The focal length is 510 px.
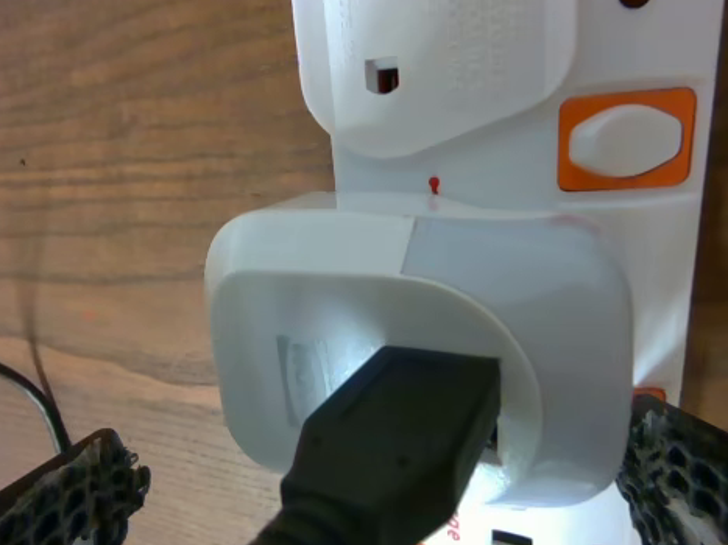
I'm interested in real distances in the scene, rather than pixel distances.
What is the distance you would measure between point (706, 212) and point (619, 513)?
0.206 ft

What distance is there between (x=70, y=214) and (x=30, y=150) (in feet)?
0.083

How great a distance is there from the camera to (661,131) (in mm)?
81

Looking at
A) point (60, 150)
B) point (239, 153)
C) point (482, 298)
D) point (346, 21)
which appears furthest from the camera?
point (60, 150)

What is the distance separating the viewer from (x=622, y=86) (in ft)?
0.262

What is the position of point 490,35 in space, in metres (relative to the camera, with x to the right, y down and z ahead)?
(0.020, -0.038, 0.081)

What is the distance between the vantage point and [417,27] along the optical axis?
0.084 m

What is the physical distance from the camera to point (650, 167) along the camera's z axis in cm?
8.3

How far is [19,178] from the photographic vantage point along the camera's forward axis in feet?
0.570

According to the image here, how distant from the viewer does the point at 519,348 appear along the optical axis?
6.4 centimetres

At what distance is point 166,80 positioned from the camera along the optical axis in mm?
139

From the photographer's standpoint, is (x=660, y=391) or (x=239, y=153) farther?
(x=239, y=153)

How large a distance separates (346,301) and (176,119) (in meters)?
0.099

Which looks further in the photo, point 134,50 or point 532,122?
point 134,50

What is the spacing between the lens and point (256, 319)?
80mm

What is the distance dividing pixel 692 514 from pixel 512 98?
7.1cm

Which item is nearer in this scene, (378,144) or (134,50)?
(378,144)

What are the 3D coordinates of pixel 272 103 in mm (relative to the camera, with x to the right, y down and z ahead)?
(-24, -43, 129)

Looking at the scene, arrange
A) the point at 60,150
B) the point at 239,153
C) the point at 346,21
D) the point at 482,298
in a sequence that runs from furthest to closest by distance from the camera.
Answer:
1. the point at 60,150
2. the point at 239,153
3. the point at 346,21
4. the point at 482,298

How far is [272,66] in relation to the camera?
12.6 cm

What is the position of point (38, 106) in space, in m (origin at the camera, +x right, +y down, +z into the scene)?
(-0.105, -0.054, 0.160)

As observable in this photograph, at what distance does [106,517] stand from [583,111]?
0.106 metres
